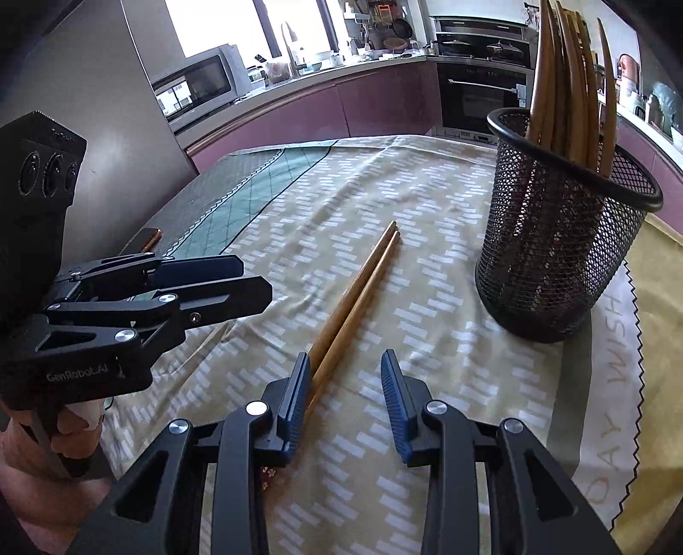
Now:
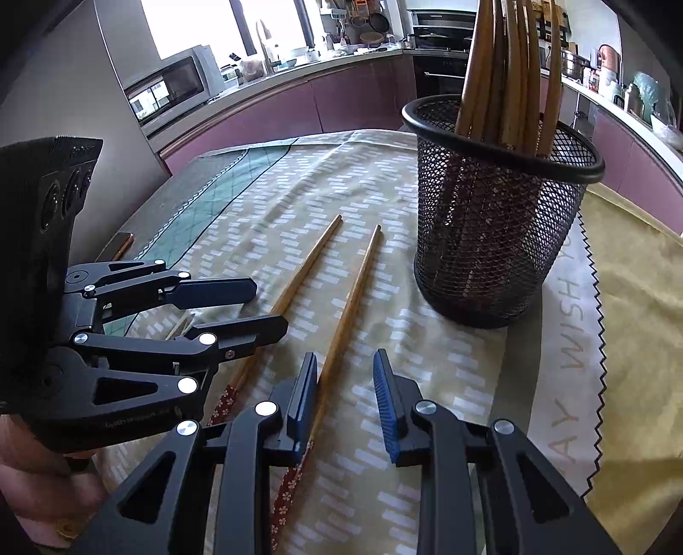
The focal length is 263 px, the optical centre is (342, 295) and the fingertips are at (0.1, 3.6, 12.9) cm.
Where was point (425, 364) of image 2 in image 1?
[492, 378]
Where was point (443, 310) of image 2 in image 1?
[506, 324]
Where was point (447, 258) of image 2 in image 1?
[515, 271]
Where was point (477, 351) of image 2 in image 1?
[538, 366]
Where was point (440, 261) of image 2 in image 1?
[508, 274]
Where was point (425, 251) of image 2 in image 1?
[491, 262]
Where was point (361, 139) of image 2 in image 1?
[405, 144]
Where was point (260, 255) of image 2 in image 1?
[309, 258]
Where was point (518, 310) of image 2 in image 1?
[574, 325]
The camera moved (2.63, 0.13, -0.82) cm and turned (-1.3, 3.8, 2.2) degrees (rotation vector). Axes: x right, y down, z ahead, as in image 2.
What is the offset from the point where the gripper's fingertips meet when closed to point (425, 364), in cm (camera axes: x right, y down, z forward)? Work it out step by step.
In image 1: (492, 378)
Lens distortion: too large to triangulate
Depth ≈ 12.3 cm
Right of the camera ≈ 4.1 cm
Down from the camera ≈ 3.4 cm
From the fingertips = (right, down, depth) − fingertips = (4.1, 3.4, 12.3) − (0.1, 3.6, 12.9) = (4.0, -0.2, -0.6) cm
Is that point where the fingertips would close? maybe
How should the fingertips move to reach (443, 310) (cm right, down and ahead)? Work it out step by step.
In image 1: (506, 324)
Lens distortion: too large to triangulate
Depth ≈ 13.5 cm
Right of the camera ≈ 5.5 cm
Down from the camera ≈ 0.8 cm
From the fingertips = (right, down, depth) − fingertips = (5.5, 0.8, 13.5) − (0.1, 3.6, 12.9) = (5.4, -2.8, 0.6) cm
Is that point where the fingertips would close? no
